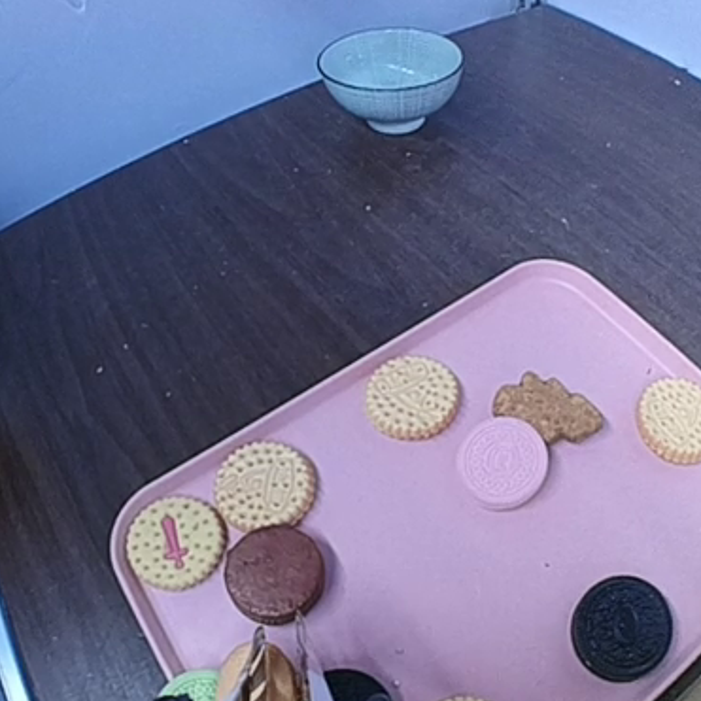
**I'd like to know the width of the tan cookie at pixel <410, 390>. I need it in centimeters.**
4.7 cm.

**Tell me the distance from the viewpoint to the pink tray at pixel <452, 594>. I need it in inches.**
10.4 in.

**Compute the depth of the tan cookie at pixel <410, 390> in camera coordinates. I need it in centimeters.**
31.9 cm.

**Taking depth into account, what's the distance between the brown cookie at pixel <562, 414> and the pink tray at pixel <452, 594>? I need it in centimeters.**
10.4 cm.

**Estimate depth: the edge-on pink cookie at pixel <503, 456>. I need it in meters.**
0.285 m.

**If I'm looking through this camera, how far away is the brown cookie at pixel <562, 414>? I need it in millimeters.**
291 mm.

